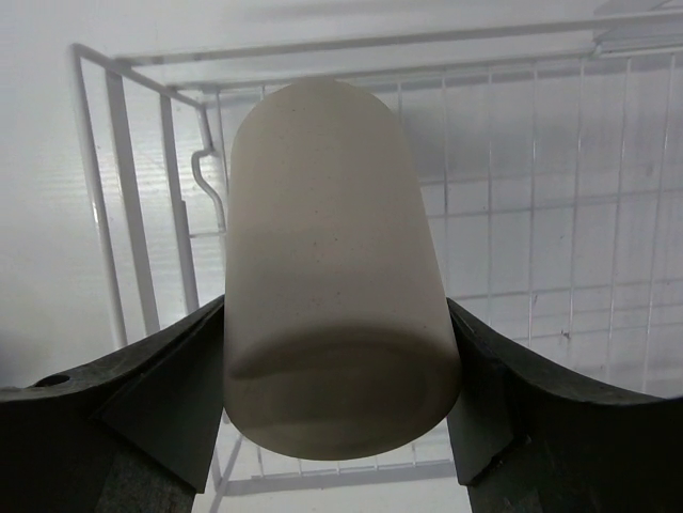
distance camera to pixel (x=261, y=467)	33 centimeters
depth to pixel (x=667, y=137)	29 centimeters
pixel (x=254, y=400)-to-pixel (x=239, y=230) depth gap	2 centimeters
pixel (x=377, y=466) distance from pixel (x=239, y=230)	28 centimeters
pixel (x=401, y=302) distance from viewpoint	10 centimeters
